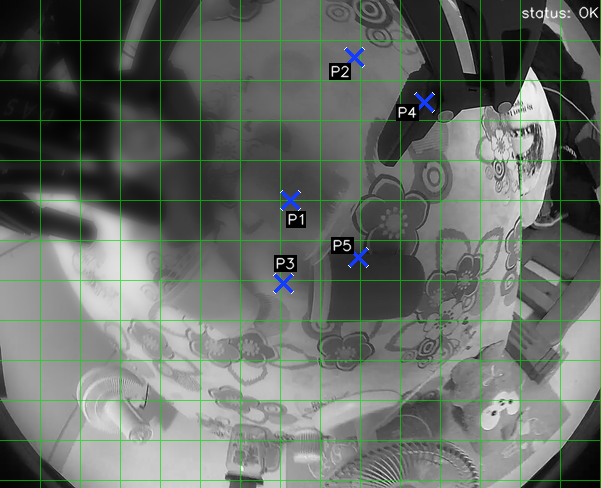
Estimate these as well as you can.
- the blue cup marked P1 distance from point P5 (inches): 3.4
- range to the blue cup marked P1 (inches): 5.9
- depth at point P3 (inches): 9.3
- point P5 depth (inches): 7.8
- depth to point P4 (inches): 2.6
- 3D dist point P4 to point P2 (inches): 6.3
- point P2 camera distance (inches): 6.8
